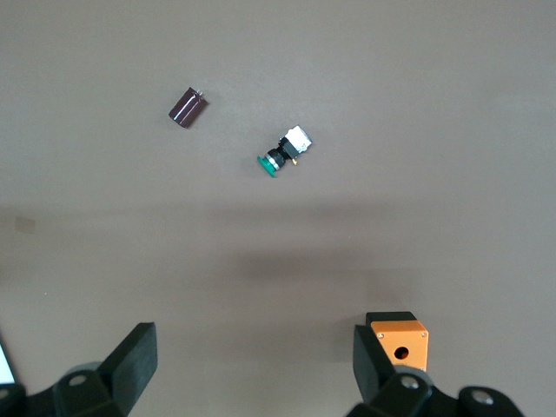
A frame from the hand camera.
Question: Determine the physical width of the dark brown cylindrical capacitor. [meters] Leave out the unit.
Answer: 0.031

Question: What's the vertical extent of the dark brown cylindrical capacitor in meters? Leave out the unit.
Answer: 0.024

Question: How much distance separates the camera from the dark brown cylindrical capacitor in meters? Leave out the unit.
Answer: 0.473

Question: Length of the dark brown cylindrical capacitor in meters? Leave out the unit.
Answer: 0.054

